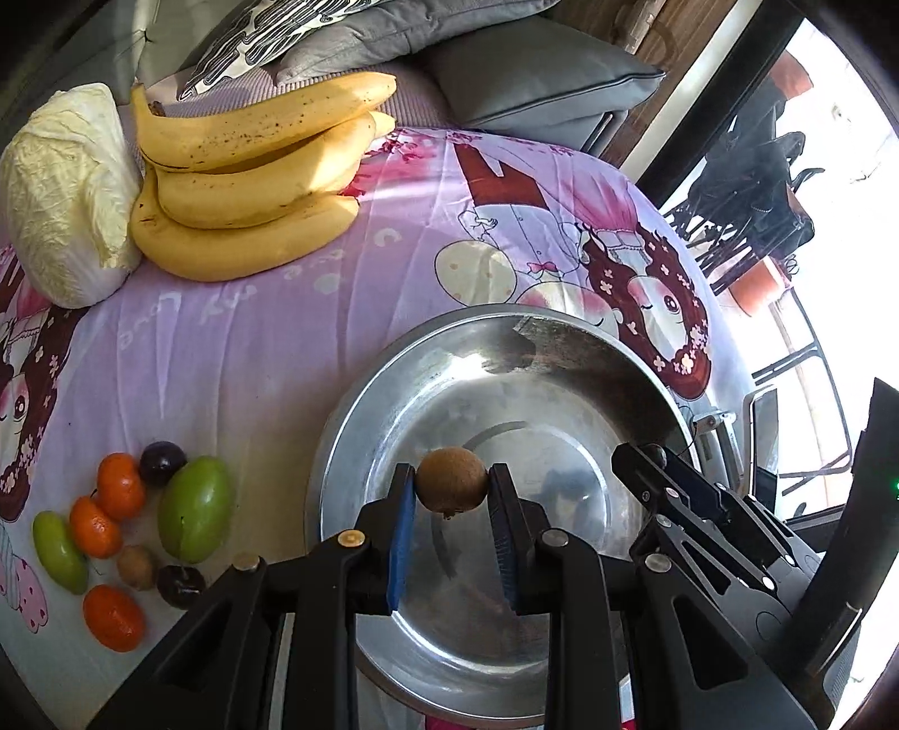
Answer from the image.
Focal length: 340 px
<question>Can you confirm whether the small brown kiwi at 450,477 is wider than 0.01 m?
A. No
B. Yes</question>
<answer>B. Yes</answer>
<question>In the wrist camera's frame, what's the left/right, up/down and forward/back translation from the steel bowl at 538,391 to the small brown kiwi at 450,477?
A. right by 0.056 m, up by 0.026 m and back by 0.102 m
B. left by 0.056 m, up by 0.026 m and back by 0.102 m
C. left by 0.056 m, down by 0.026 m and back by 0.102 m
D. right by 0.056 m, down by 0.026 m and back by 0.102 m</question>
<answer>C. left by 0.056 m, down by 0.026 m and back by 0.102 m</answer>
